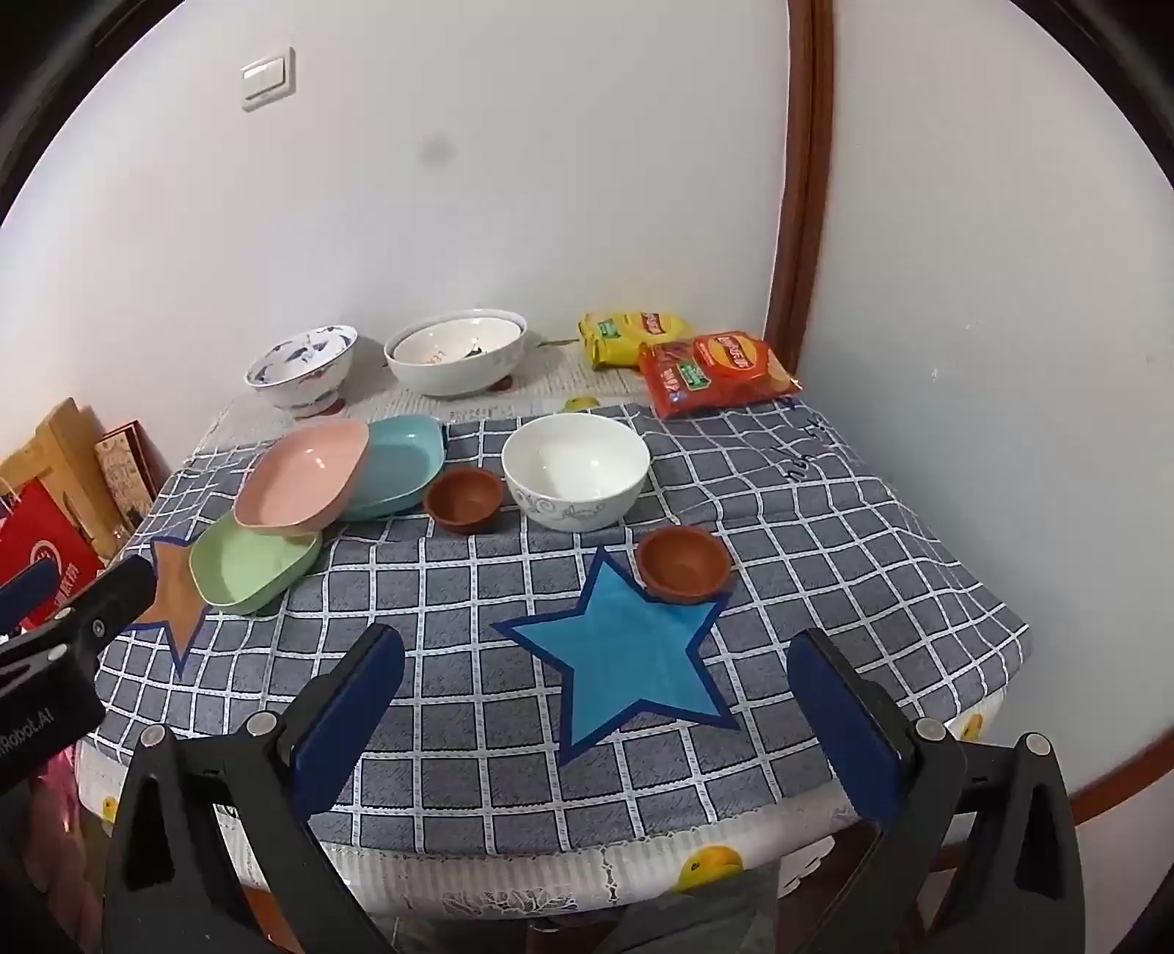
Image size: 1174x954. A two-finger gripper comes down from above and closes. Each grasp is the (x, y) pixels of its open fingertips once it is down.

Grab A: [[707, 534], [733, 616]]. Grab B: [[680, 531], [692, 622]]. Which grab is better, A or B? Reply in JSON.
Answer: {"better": "B", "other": "slips"}

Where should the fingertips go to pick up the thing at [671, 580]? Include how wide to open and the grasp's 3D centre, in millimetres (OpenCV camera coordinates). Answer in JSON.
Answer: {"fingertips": [[624, 562], [734, 587]], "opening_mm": 90, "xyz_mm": [65, 58, 347]}

